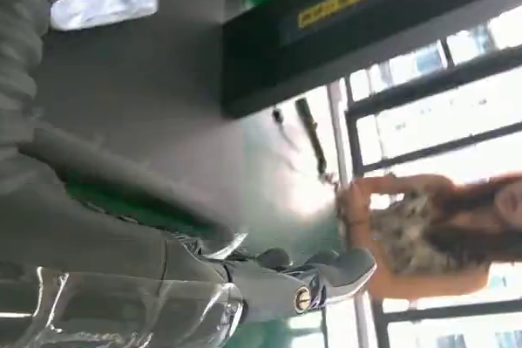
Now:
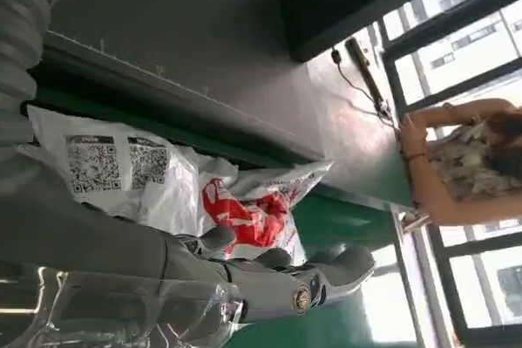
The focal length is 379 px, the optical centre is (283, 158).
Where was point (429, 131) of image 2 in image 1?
[373, 198]
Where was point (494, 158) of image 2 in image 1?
[433, 233]
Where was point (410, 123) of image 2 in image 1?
[355, 188]
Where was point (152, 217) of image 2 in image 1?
out of view
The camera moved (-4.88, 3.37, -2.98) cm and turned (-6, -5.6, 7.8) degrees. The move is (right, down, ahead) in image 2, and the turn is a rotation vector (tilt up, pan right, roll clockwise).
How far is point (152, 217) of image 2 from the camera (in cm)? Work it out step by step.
Match in image 1: out of view, so can't triangulate
Depth: about 26.2 cm
